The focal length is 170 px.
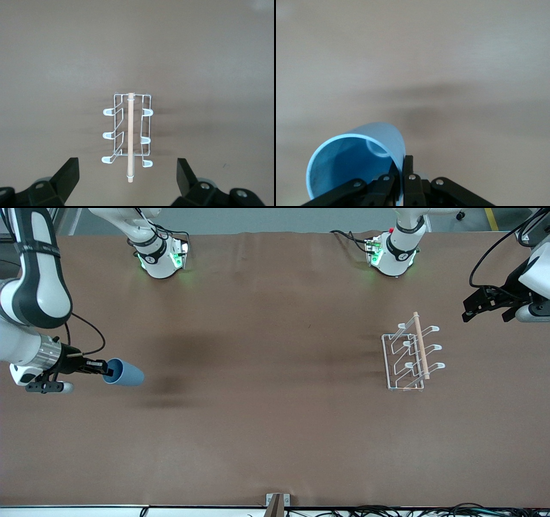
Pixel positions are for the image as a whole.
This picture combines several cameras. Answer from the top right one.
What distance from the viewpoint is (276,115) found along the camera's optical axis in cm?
55.8

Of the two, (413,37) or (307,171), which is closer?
(307,171)

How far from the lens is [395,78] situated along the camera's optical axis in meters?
0.40

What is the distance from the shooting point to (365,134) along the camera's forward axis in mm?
140

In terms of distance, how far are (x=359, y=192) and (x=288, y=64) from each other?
0.55 m

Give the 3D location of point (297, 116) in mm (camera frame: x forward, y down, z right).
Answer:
(523, 41, -371)

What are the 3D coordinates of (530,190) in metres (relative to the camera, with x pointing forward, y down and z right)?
(0.355, 0.188, 0.252)

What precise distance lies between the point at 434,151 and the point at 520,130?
192mm

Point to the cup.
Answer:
(358,161)

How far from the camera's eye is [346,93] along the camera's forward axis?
451 millimetres

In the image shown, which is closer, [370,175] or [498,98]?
[370,175]

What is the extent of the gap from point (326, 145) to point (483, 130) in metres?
0.32

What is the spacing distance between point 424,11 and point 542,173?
0.42 m

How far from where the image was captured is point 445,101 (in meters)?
0.38

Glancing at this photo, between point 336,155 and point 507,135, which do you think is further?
point 507,135

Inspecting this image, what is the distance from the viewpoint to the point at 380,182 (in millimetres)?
113

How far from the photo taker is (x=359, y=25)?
40.0 centimetres

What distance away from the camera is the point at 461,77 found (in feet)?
1.17
